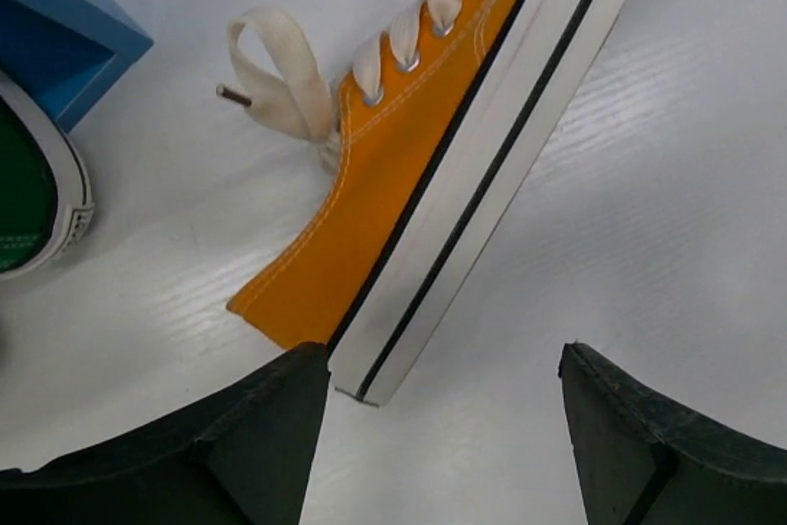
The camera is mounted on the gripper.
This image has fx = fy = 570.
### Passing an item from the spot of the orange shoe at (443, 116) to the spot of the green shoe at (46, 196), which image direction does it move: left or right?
left

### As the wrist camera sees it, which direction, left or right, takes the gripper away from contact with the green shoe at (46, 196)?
right

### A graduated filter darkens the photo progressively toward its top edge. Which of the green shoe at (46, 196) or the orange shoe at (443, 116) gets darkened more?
the orange shoe

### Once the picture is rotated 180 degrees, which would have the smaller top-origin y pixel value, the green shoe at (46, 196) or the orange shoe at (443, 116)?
the green shoe

